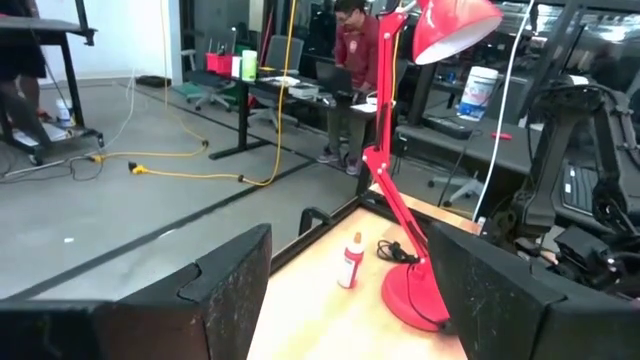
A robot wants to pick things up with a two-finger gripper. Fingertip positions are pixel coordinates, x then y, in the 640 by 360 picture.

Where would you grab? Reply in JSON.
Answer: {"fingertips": [[341, 246], [368, 252]]}

